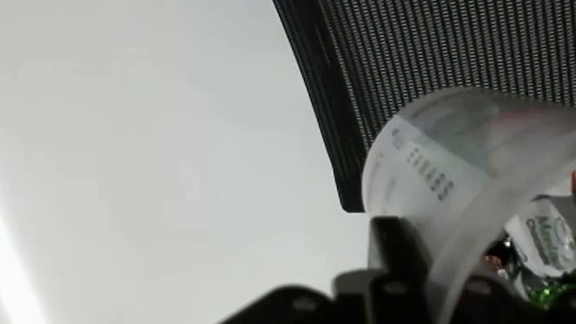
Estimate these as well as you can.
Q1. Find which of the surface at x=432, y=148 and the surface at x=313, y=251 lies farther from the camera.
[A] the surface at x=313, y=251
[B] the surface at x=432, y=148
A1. [A]

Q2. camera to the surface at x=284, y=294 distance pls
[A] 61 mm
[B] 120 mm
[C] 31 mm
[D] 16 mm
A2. [B]

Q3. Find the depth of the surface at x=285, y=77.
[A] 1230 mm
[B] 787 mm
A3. [B]

